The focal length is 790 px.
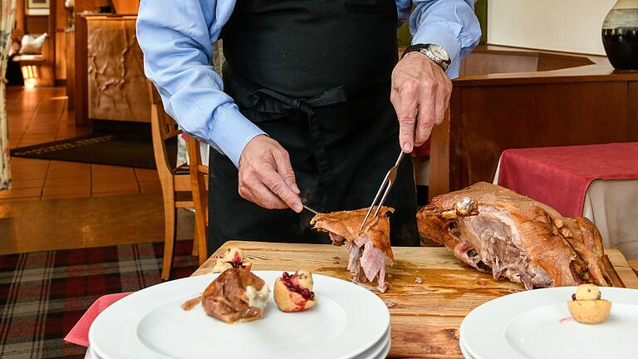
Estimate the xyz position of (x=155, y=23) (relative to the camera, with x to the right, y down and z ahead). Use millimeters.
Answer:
(-317, -302, 1533)

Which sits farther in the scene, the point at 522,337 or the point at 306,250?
the point at 306,250

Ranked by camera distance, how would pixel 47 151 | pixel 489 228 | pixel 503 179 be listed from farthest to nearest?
pixel 47 151 → pixel 503 179 → pixel 489 228

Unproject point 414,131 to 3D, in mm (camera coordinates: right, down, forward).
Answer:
(165, -82, 1354)

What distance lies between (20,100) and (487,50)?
28.8ft

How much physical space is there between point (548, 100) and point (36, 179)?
14.5ft

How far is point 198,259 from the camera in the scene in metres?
4.29

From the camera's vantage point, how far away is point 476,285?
1.24m

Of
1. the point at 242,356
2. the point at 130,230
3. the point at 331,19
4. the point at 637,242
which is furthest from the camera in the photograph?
the point at 130,230

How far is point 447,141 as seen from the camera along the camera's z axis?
3242mm

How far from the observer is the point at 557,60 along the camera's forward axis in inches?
179

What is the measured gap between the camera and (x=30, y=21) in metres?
15.1

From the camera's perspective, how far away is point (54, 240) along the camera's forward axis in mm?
4727

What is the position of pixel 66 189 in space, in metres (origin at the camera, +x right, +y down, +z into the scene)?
(-1.92, 0.08, 6.00)

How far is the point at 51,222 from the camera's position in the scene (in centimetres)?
511

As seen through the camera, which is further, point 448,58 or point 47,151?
point 47,151

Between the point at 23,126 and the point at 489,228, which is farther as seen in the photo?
the point at 23,126

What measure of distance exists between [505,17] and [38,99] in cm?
858

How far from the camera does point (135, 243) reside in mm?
4668

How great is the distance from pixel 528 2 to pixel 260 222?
390 centimetres

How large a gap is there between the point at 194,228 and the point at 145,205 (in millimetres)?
979

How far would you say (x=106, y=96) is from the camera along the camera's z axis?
28.0ft

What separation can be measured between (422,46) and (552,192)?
796 millimetres
